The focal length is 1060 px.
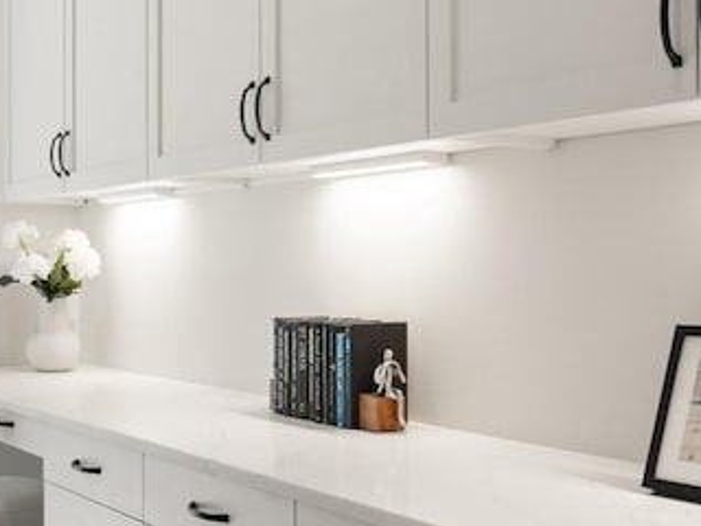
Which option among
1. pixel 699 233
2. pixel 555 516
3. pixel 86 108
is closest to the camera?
pixel 555 516

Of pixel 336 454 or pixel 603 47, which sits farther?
pixel 336 454

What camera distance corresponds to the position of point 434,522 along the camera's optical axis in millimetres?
1480

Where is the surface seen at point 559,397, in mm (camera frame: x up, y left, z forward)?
(-257, -397, 2061)

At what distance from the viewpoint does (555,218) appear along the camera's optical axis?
2078 millimetres

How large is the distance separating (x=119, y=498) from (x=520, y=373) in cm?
89

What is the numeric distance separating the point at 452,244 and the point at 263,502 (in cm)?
76

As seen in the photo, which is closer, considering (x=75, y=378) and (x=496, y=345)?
(x=496, y=345)

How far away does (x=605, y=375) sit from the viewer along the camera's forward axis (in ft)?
6.49

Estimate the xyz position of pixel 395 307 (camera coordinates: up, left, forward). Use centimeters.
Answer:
(-10, -10, 247)

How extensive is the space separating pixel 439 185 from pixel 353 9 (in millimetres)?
448

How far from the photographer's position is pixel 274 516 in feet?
5.89

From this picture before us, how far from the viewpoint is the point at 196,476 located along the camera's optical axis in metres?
2.00

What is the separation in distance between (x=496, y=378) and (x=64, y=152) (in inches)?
67.5

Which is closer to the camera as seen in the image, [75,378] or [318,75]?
[318,75]

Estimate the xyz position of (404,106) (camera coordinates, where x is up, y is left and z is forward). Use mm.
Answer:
(292, -98, 1996)

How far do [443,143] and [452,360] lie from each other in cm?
52

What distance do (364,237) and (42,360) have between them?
1.46 m

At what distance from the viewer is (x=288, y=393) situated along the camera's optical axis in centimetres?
248

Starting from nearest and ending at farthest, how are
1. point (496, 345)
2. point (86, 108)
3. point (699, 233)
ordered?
1. point (699, 233)
2. point (496, 345)
3. point (86, 108)

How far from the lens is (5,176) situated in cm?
374

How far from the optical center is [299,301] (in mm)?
2786

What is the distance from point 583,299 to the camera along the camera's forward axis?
202 centimetres
